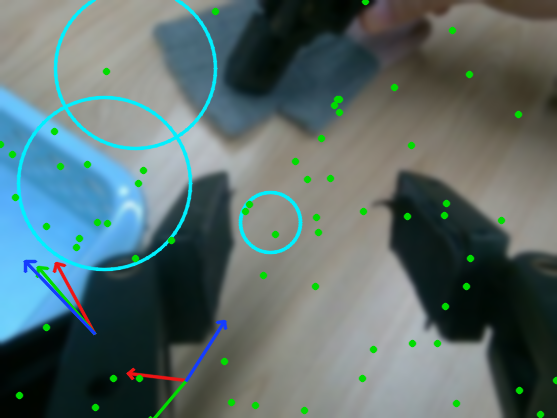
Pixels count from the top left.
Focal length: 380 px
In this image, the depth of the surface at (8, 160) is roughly 18 cm.
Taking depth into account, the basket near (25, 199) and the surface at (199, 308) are 15 cm apart.
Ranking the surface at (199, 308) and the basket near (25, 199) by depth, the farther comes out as the basket near (25, 199).
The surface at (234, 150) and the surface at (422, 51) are 15 cm apart.
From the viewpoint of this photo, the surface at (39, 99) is 21 cm away.
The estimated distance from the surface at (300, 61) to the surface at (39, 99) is 15 cm.
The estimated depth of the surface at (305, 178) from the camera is 21 cm.
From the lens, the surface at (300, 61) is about 23 cm away.
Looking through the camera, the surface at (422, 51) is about 25 cm away.
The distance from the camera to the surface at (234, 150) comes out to 21 cm.
